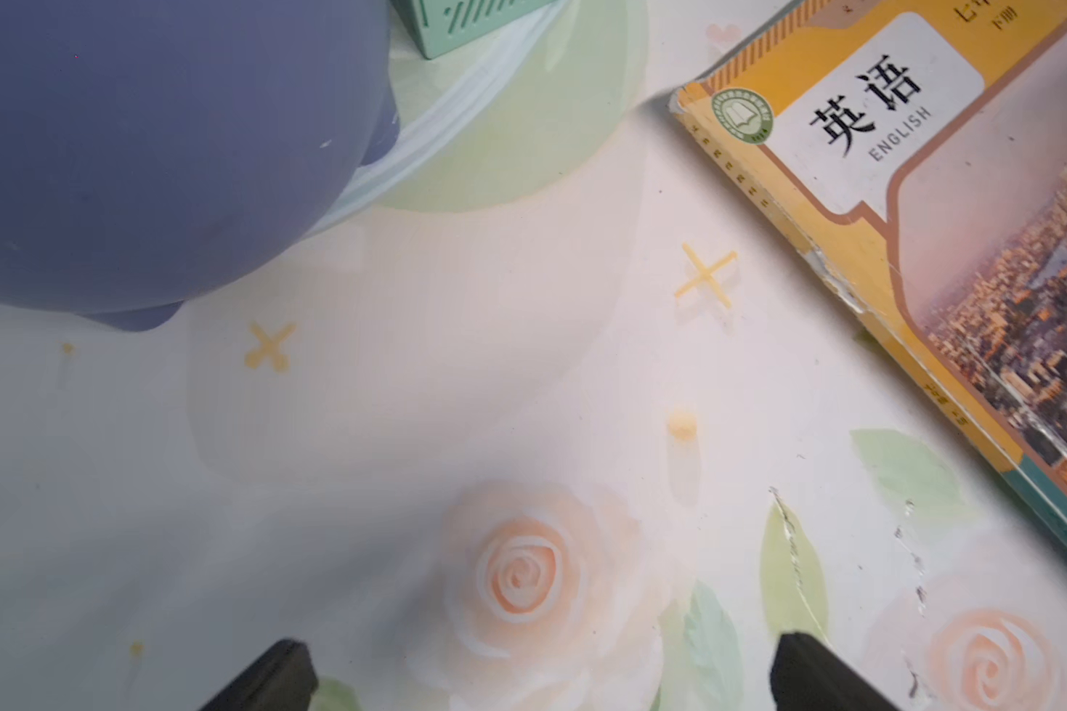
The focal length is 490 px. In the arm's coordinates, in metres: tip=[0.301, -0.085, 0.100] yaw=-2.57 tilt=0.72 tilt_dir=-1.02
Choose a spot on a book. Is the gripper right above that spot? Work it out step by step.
Book: at (992, 242)
Where the gripper would land: (544, 560)
Gap right in the image: about 0.188 m
Gap up in the image: about 0.117 m
Image right, in the arm's axes = (cos(yaw), sin(yaw)) = (cos(-2.57), sin(-2.57)) = (-0.841, -0.541)
Image up, in the arm's axes = (-sin(yaw), cos(yaw)) = (0.541, -0.841)
Move = gap right * image right + gap up * image up = 0.188 * (-0.841, -0.541) + 0.117 * (0.541, -0.841) = (-0.095, -0.200) m
New position = tip + move = (0.301, -0.085) + (-0.095, -0.200) = (0.206, -0.285) m
Distance to move = sqrt((-0.095)^2 + (-0.200)^2) = 0.221 m
Lined up (within 0.02 m)? 0.221 >= 0.02, so no
